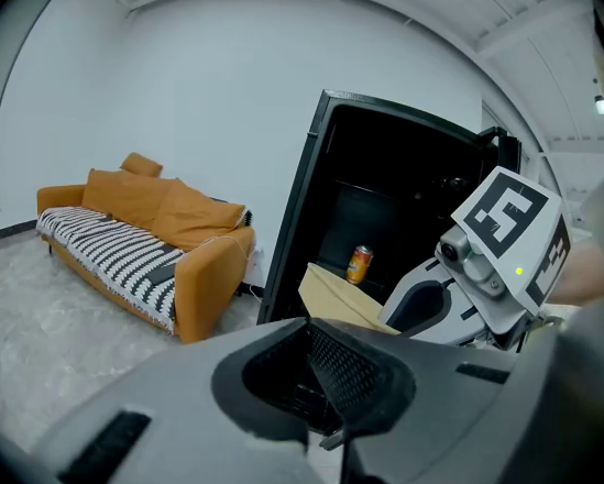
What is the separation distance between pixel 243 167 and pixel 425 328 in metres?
1.10

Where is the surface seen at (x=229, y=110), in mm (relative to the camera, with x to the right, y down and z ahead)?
(-470, -838, 845)

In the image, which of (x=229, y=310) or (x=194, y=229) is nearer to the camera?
(x=194, y=229)

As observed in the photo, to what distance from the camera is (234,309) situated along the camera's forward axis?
3.386 ft

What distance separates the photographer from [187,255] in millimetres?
493

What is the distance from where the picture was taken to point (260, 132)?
2.876 ft

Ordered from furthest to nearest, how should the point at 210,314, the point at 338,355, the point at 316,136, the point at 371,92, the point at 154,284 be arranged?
the point at 371,92, the point at 210,314, the point at 154,284, the point at 316,136, the point at 338,355

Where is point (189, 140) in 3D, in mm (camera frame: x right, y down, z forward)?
(-781, -699, 914)

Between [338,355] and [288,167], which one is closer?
[338,355]

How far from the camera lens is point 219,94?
2.668 feet

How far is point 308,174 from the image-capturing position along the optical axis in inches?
12.28

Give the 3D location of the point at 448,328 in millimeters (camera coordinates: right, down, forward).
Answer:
(118, 71, 99)

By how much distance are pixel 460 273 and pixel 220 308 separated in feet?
2.94

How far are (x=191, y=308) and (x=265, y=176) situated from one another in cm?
79.2

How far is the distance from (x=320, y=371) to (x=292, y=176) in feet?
3.19

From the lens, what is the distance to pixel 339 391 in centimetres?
7.0

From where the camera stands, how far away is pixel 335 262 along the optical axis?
24.77 inches

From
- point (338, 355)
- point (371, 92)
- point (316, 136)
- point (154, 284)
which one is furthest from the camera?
point (371, 92)

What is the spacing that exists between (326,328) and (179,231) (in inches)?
38.45

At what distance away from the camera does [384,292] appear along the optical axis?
569 millimetres

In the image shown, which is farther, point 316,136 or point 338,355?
point 316,136

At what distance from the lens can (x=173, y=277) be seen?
0.58m

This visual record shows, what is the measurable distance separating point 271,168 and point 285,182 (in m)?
0.12
